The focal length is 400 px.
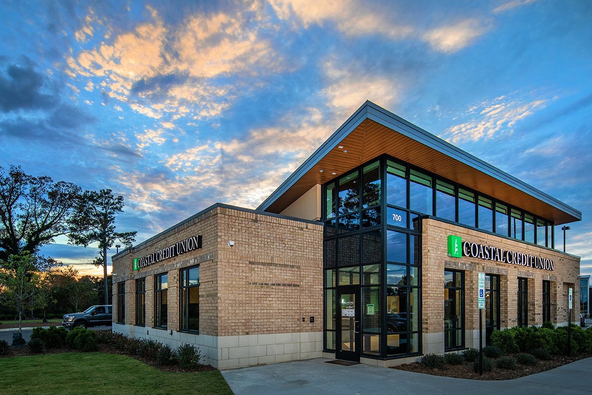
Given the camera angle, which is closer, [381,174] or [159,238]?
[381,174]

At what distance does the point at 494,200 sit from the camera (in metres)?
18.4

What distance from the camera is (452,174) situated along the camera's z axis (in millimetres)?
14783

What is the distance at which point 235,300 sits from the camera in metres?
11.5

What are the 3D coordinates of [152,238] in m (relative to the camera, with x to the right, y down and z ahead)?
(-6.54, 1.87, 17.83)

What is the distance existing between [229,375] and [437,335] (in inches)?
277

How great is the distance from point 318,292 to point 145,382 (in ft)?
21.0

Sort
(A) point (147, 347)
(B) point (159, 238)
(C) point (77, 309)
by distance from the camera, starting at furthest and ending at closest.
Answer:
(C) point (77, 309), (B) point (159, 238), (A) point (147, 347)

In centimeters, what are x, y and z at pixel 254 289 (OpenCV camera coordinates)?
(-127, 280, 1196)

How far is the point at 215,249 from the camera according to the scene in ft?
37.9

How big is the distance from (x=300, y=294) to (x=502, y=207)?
11.6 meters

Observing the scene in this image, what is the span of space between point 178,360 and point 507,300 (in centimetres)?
1375

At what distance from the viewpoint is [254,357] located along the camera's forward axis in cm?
1158

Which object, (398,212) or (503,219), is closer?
(398,212)

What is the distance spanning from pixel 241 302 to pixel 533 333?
10.6 meters

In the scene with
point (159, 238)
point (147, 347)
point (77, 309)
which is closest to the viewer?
point (147, 347)

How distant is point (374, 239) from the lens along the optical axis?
1267cm

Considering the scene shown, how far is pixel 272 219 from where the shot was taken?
12.9m

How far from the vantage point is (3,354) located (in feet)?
45.4

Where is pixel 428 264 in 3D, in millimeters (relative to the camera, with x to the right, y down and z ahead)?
(4332, 2219, 13291)

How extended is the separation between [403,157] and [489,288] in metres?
7.75

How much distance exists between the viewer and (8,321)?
119 ft
